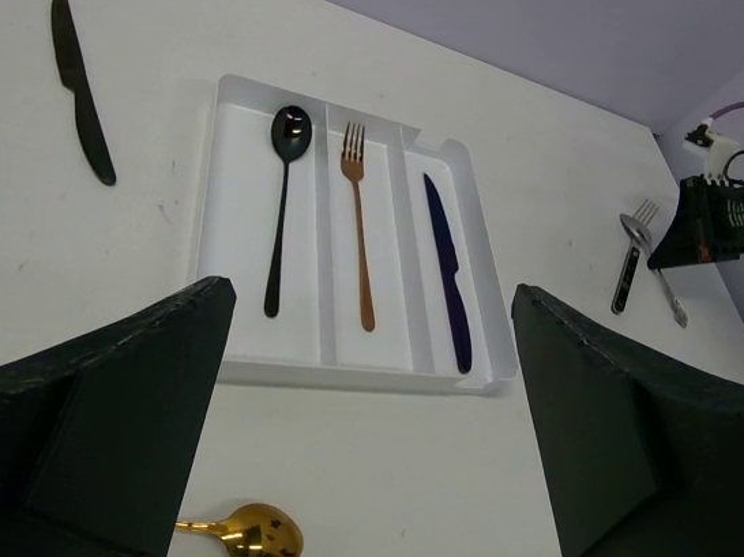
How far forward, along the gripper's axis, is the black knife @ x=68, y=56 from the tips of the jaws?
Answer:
308 mm
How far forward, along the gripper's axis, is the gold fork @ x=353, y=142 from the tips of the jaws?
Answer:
324 mm
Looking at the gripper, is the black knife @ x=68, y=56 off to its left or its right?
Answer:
left
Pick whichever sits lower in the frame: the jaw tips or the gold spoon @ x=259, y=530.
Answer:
the gold spoon @ x=259, y=530
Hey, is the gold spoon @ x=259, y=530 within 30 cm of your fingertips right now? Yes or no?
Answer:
yes
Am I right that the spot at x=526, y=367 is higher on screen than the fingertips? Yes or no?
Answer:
no
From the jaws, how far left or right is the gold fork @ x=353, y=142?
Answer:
left: 34 mm
